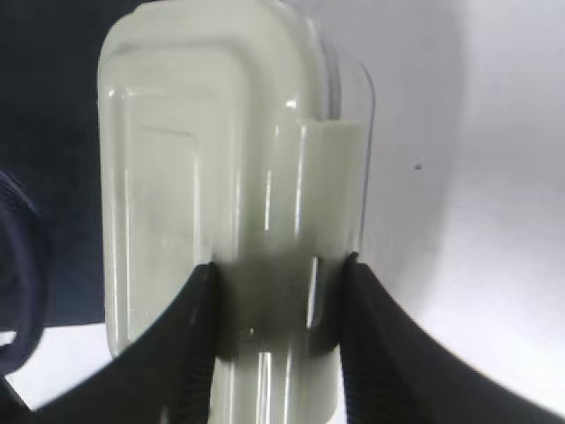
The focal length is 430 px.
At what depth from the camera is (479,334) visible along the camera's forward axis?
5.95 inches

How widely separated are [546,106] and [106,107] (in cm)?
14.0

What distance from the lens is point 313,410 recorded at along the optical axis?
11.8cm

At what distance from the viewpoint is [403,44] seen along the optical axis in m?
0.159

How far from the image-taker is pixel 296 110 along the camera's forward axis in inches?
3.86

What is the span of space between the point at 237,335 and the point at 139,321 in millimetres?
56

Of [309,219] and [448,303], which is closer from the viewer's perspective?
[309,219]

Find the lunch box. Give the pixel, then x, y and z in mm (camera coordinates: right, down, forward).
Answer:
(220, 158), at (-16, -10, 111)

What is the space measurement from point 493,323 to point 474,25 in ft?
0.330

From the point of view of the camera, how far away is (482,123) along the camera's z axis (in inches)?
5.72

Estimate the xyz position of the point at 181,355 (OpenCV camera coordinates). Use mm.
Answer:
(-18, 27, 75)

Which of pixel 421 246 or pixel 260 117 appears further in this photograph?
pixel 421 246

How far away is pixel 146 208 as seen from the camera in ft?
0.465

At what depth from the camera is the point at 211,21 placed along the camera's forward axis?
110 mm

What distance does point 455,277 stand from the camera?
0.510ft

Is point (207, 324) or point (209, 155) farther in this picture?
point (209, 155)

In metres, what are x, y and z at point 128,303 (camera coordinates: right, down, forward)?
(-0.056, 0.039, 0.156)
